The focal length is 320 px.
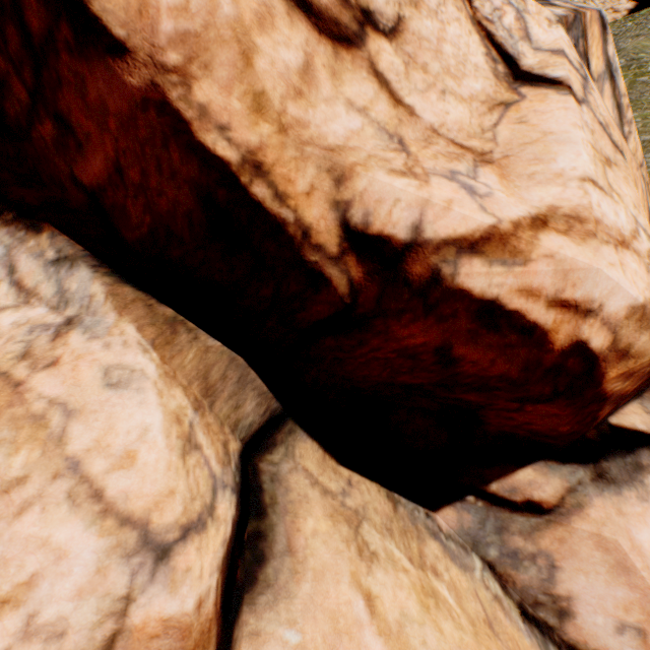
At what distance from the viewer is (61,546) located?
7.35 feet

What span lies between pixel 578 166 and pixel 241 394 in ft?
17.3

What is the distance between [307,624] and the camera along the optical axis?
3.15m

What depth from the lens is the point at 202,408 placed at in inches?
147

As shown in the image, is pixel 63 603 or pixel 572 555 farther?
pixel 572 555

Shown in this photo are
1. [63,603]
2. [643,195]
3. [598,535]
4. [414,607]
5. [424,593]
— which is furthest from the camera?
[643,195]

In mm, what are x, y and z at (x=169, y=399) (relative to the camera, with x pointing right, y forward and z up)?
(-1576, 3285, -755)

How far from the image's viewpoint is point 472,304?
11.6ft

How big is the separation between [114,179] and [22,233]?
1183mm

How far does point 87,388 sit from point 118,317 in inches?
33.5

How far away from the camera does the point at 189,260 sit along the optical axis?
4.00 m

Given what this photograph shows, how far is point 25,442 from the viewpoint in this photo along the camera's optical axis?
255cm

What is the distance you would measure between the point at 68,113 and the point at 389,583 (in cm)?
587

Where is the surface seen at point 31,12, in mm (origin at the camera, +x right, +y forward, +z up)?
(-2411, 2674, 2569)

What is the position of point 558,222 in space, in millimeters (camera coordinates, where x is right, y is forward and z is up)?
(2706, 3773, 1185)

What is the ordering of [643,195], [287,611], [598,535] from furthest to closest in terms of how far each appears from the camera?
[643,195] > [598,535] > [287,611]

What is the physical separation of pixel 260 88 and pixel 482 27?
501 cm

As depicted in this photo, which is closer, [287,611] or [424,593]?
[287,611]

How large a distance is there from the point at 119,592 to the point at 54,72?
428 centimetres

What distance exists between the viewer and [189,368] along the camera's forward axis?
380 cm

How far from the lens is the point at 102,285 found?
3506mm

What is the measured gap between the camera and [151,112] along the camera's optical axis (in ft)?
9.48

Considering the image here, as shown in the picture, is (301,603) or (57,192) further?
(57,192)
